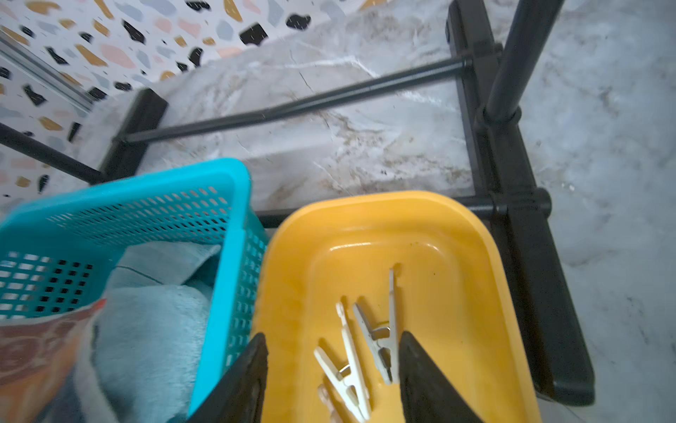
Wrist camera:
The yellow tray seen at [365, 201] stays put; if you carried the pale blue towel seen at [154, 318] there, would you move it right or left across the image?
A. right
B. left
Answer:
A
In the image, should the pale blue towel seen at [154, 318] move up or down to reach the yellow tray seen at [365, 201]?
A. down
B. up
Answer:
B
